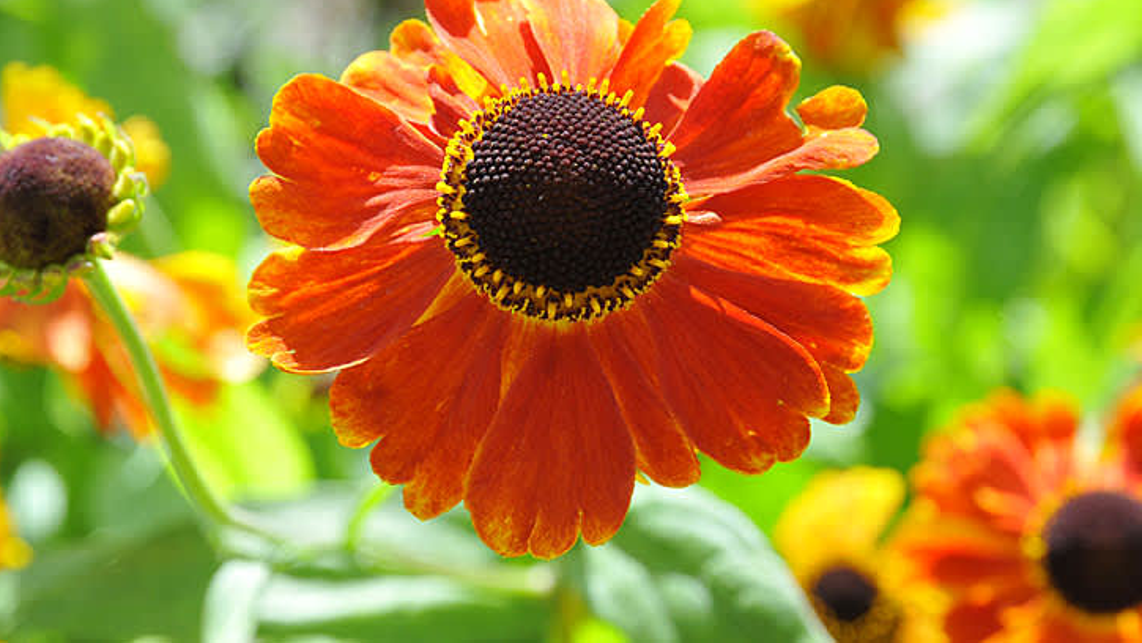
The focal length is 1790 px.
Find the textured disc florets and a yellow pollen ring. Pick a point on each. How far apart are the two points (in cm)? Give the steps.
Textured disc florets: at (561, 202), depth ≈ 14.5 cm
Yellow pollen ring: at (531, 292), depth ≈ 14.6 cm
Offset across the image ≈ 0.8 cm
Depth offset = 14.6 - 14.5 = 0.1 cm
Straight-line distance = √(offset across the image² + depth offset²) = √(0.8² + 0.1²) = 0.8 cm
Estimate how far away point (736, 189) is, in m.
0.146
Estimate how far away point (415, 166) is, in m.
0.148
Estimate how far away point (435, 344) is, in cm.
14.6
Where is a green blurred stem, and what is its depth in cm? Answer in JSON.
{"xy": [159, 401], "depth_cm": 15.5}
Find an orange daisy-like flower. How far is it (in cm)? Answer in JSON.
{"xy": [566, 252], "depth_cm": 14.5}
